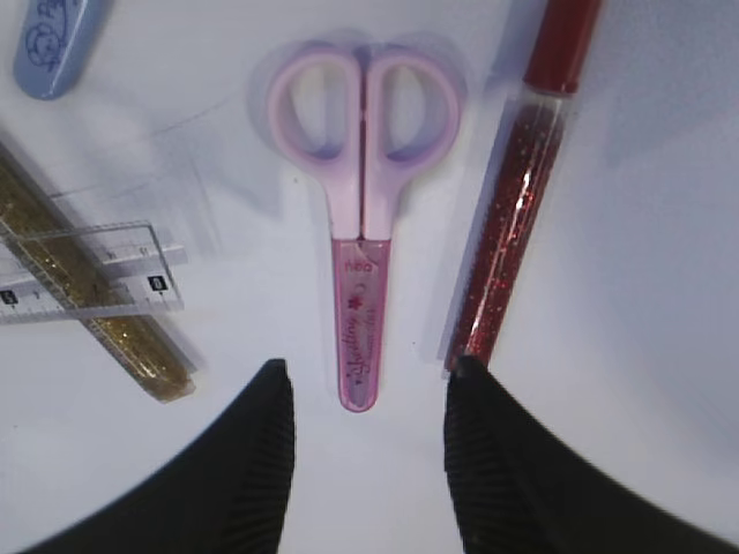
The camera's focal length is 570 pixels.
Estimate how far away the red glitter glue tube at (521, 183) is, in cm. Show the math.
True size ≈ 1.3 cm
Endpoints: (498, 177), (544, 190)
Size in the image = sqrt((544 - 498)^2 + (190 - 177)^2) = 48 px
Distance from the camera = focal length * true size / size in the image = 570 * 1.3 / 48 = 15.4 cm
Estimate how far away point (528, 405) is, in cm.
20.8
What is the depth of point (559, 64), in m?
0.143
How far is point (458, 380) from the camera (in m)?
0.106
